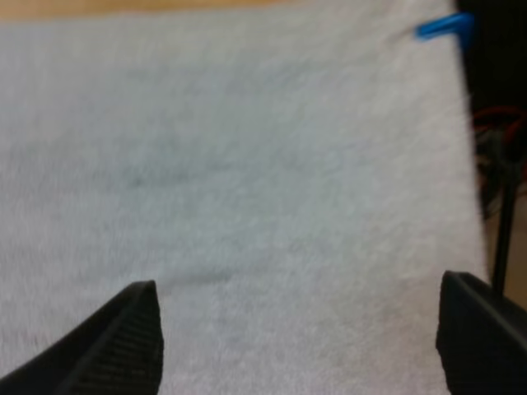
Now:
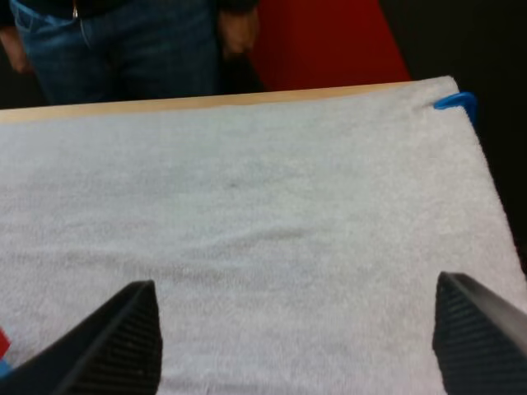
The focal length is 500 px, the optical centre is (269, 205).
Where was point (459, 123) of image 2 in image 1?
[447, 71]
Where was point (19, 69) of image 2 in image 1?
out of view
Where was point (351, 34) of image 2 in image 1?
out of view
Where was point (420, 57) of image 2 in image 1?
out of view
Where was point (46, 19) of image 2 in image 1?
out of view
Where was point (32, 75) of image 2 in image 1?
out of view
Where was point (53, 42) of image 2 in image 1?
out of view
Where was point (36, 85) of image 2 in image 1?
out of view
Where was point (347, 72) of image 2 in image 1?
out of view
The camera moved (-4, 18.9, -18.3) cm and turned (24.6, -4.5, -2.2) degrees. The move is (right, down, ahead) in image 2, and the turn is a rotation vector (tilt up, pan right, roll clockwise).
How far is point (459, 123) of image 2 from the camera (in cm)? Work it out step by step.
Match in image 1: (447, 71)
Lens distortion: small
Corrected for the turn = (447, 71) rotated by (-24.6, 4.5, 2.2) degrees = (490, 297)
Shift in y = 297 − 123 = 174 px
Pixels from centre = 297 − 205 = 92 px
Depth = (focal length × move down − pixels from centre × move ahead) ÷ shift = (500 × 18.9 − 92 × (-18.3)) ÷ 174 = (9450 − (-1683.6)) ÷ 174 = 11133.6 ÷ 174 = 64.0 cm
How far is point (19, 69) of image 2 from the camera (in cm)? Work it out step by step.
Match in image 1: out of view, so can't triangulate
Depth by eye ≈ 96.1 cm
